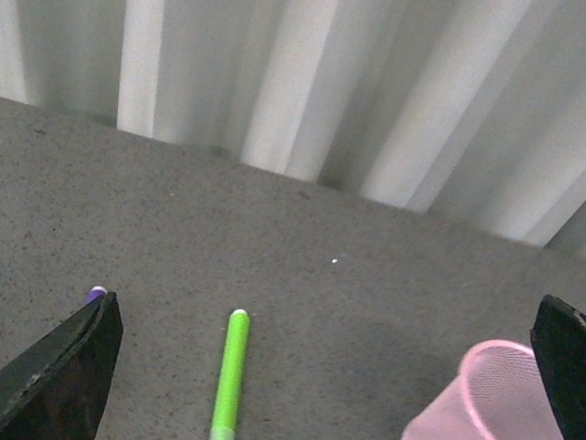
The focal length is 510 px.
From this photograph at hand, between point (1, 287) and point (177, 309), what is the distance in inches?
5.11

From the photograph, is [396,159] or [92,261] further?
[396,159]

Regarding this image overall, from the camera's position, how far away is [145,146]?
21.41 inches

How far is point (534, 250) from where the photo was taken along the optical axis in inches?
24.45

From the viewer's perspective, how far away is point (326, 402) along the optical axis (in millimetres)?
383

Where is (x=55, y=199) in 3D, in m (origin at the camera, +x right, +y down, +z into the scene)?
(-0.213, -0.018, 0.450)

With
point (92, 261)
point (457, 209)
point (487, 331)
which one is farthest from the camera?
point (457, 209)

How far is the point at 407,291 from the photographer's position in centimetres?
50.0

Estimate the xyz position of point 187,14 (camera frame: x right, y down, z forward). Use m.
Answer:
(-0.097, -0.190, 0.465)

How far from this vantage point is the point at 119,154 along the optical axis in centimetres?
52.0

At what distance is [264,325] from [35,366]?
34.9cm

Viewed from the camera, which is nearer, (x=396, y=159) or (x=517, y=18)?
(x=517, y=18)

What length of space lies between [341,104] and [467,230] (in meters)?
0.220

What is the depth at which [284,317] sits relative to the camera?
16.89 inches

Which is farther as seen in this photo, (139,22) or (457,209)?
(457,209)

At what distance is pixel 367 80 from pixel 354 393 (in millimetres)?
306

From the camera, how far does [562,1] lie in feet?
1.496

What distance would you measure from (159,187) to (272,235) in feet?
0.397

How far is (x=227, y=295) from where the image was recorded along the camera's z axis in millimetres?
428

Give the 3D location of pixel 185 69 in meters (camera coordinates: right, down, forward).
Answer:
(-0.109, -0.151, 0.508)

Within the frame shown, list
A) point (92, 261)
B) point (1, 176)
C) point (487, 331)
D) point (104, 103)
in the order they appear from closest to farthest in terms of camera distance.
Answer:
point (92, 261) → point (1, 176) → point (487, 331) → point (104, 103)

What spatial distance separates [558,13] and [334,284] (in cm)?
32.1

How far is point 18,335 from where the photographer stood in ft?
1.139
